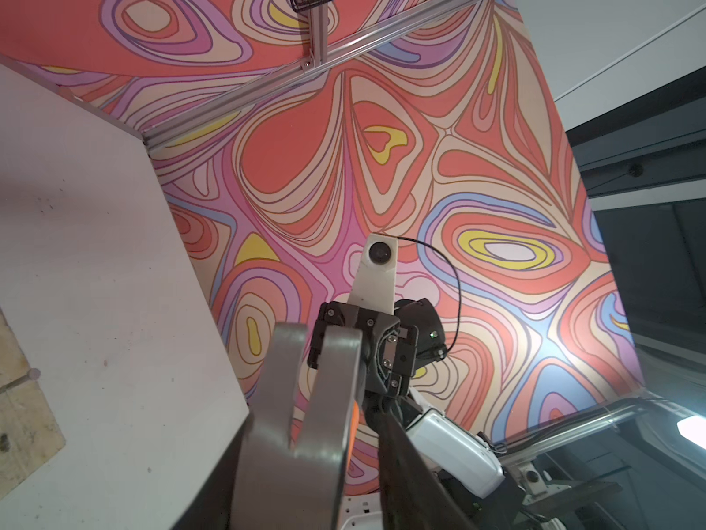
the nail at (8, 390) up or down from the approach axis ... down
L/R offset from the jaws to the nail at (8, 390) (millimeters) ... left 238
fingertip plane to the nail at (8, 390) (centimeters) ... 10
